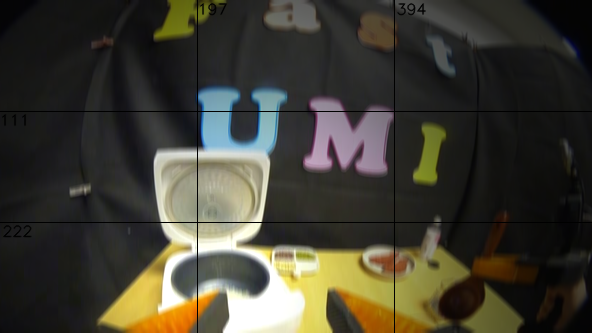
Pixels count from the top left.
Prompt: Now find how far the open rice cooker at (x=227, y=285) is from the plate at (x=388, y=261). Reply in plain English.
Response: Just about 55.6 centimetres.

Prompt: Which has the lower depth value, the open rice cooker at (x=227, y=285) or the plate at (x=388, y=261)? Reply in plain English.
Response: The open rice cooker is nearer the lens.

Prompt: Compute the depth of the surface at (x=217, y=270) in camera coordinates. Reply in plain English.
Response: Looks like 45.7 centimetres.

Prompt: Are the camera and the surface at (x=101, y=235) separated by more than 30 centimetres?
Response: Yep.

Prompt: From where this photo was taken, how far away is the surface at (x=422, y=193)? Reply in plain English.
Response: Roughly 90.8 centimetres.

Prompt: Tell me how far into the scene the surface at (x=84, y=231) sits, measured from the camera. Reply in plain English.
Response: Roughly 55.8 centimetres.

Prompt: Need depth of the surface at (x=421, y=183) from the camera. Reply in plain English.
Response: 90.2 centimetres or so.

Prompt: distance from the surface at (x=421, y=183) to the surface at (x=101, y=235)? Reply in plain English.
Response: I'd say 140.9 centimetres.

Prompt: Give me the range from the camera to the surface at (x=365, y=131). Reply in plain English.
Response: Maybe 84.4 centimetres.

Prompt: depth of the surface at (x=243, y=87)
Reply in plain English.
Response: Close to 77.1 centimetres.

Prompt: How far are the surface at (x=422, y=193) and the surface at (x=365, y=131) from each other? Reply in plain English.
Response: Around 42.0 centimetres, point to point.

